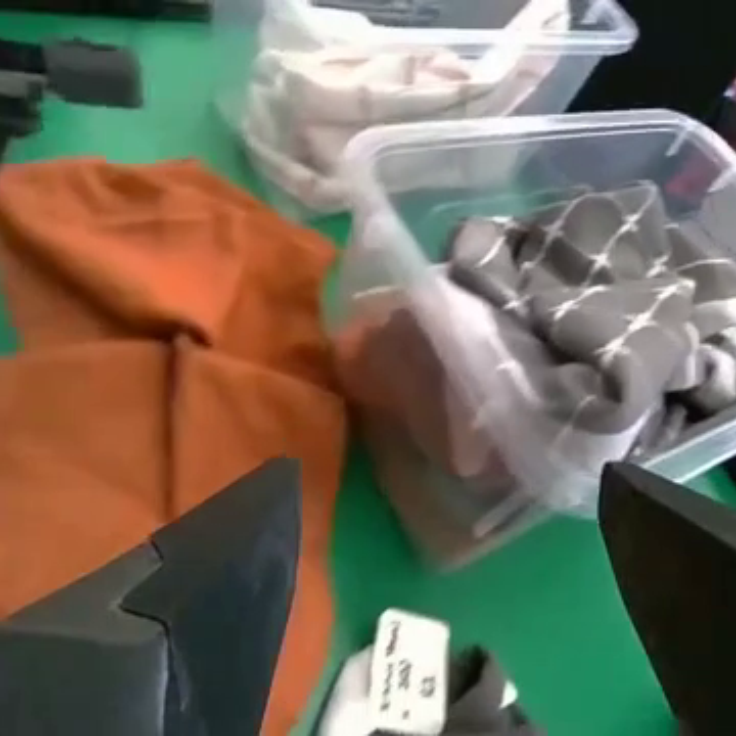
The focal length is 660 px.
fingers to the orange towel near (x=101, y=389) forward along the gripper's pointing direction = 0.208 m
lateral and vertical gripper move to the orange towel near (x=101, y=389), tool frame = left 0.155 m / down 0.069 m
